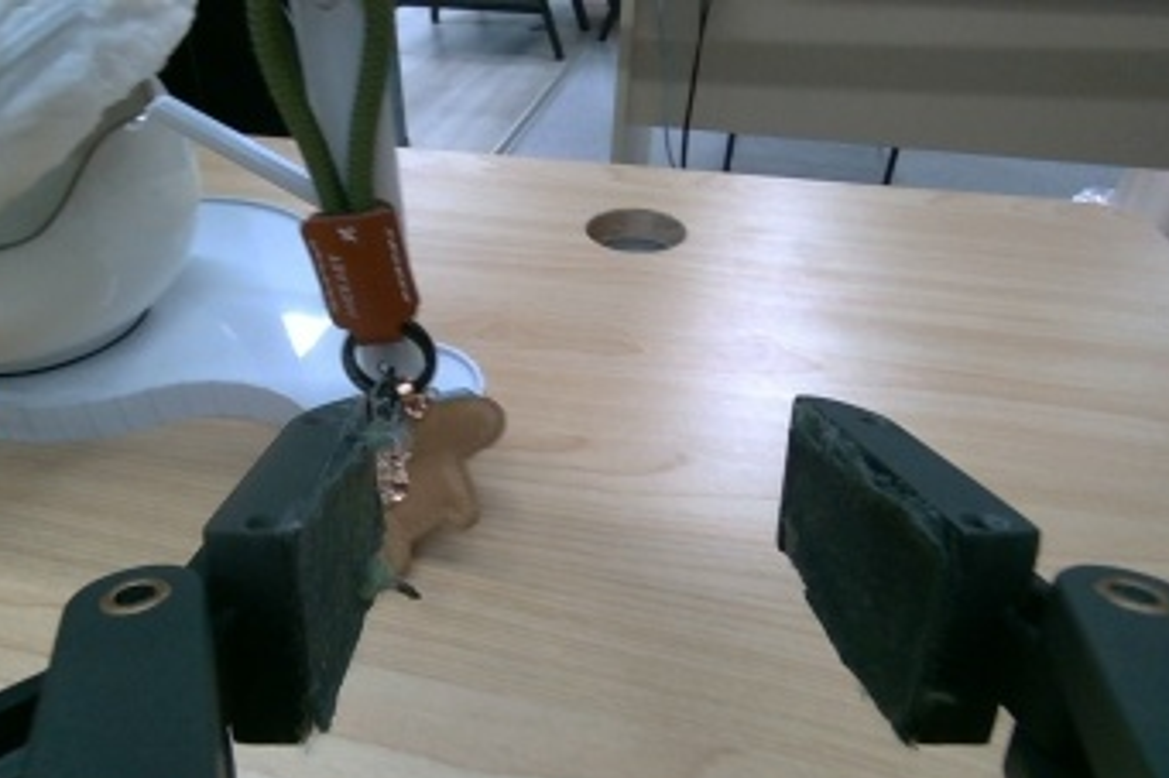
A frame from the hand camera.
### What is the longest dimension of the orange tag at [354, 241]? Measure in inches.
1.4

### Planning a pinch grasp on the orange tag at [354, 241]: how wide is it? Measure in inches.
0.9

